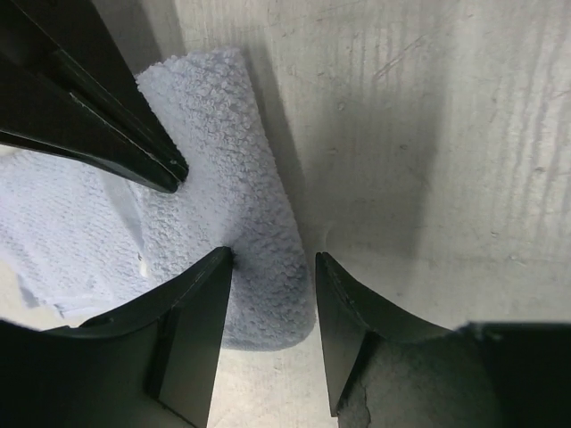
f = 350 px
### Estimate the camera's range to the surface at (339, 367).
Looks like 8.7 cm.

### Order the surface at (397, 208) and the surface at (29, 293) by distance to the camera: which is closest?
It's the surface at (397, 208).

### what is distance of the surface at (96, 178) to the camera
Somewhere near 19.5 cm.

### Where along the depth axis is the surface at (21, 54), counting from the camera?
Maybe 10.9 cm.

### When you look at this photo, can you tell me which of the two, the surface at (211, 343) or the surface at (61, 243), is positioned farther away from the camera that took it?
the surface at (61, 243)

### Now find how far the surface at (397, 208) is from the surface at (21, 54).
Around 13.7 cm, point to point.

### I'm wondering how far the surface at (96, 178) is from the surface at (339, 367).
Best guess: 17.1 cm.

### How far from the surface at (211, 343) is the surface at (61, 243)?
It comes to 18.2 cm.

